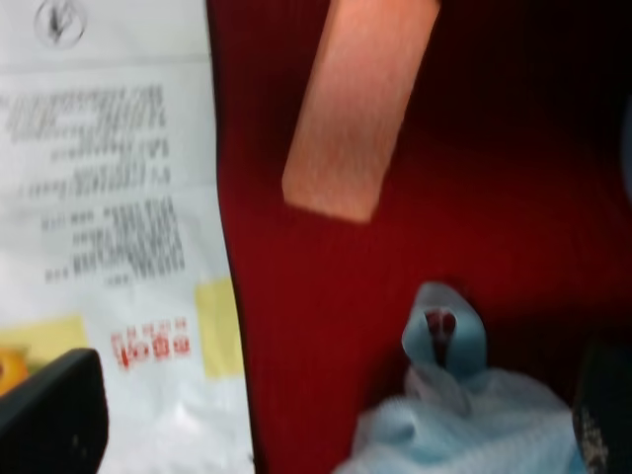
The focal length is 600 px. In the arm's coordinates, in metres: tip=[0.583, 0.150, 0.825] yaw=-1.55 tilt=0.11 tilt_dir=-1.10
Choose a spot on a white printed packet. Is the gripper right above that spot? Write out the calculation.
White printed packet: at (115, 264)
Where the gripper would land: (301, 230)
Error right in the picture ≈ -0.062 m
Error up in the picture ≈ -0.004 m
Picture right, in the arm's axes = (cos(yaw), sin(yaw)) = (cos(-1.55), sin(-1.55)) = (0.021, -1.000)
Picture up, in the arm's axes = (-sin(yaw), cos(yaw)) = (1.000, 0.021)
Move = error right × picture right + error up × picture up = -0.062 × (0.021, -1.000) + (-0.004) × (1.000, 0.021) = (-0.005, 0.062) m
New position = tip + move = (0.583, 0.150) + (-0.005, 0.062) = (0.578, 0.212) m
Distance to move = √((-0.005)² + 0.062²) = 0.062 m
Lined up (within 0.02 m)? 0.062 ≥ 0.02, so no
